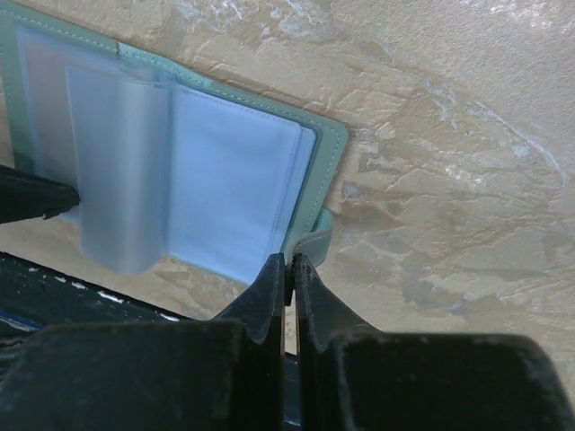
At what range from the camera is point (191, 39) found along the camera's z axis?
0.140m

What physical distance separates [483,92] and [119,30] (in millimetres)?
145

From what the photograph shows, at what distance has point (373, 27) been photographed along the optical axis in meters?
0.124

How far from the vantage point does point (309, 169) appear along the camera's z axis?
0.155 m

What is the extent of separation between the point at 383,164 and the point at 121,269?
14.9 cm

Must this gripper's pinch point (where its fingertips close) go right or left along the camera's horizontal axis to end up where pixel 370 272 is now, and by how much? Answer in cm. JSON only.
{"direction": "right", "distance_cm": 4.0}

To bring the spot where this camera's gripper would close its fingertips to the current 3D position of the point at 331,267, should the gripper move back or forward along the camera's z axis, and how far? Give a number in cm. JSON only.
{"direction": "forward", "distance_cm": 3.4}

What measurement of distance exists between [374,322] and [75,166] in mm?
176

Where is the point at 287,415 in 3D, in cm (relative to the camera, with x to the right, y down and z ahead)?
(-0.5, 13.9, 25.0)

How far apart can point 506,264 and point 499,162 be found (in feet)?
0.169

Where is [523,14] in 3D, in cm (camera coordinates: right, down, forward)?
(7.4, -6.7, 11.4)

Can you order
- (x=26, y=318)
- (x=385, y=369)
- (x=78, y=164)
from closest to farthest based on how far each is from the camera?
1. (x=385, y=369)
2. (x=78, y=164)
3. (x=26, y=318)

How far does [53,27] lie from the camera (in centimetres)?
14.8

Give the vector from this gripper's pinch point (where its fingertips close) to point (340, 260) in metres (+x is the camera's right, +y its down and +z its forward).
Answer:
(0.025, 0.002, 0.031)

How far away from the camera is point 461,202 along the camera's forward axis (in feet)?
0.494

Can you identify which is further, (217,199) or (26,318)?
(26,318)

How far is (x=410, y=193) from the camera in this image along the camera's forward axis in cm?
15.4

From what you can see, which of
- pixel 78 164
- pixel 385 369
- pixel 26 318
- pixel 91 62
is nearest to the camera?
pixel 385 369

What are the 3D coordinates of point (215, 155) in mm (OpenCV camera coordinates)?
(-36, -29, 159)

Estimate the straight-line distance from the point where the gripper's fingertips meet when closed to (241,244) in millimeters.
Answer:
43

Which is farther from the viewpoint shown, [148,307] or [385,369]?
[148,307]

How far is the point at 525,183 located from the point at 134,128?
0.164 metres

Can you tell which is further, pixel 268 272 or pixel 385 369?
pixel 268 272

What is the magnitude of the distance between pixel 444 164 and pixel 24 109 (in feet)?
0.643

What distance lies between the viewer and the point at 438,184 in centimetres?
14.9

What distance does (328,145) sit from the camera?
149 mm

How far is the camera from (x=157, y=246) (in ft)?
0.628
